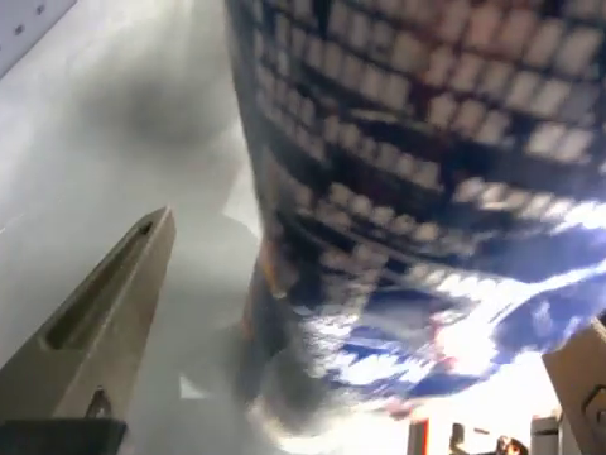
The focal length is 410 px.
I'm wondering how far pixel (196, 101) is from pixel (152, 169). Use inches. 2.3 inches
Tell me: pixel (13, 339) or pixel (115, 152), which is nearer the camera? pixel (13, 339)
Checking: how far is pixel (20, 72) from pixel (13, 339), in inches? 7.2 inches
